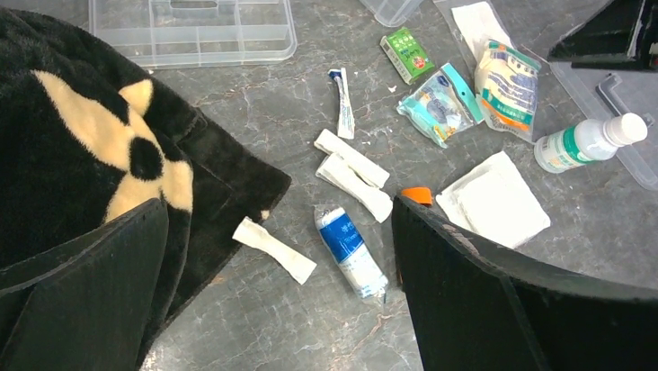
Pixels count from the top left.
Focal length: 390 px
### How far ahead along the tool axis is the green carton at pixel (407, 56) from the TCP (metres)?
About 0.287m.

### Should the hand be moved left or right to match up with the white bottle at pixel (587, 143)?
Right, as far as I can tell.

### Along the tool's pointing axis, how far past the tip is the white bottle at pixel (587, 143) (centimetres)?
That'd be 18.1cm.

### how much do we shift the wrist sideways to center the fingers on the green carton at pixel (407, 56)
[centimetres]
Something like 14.6cm to the right.

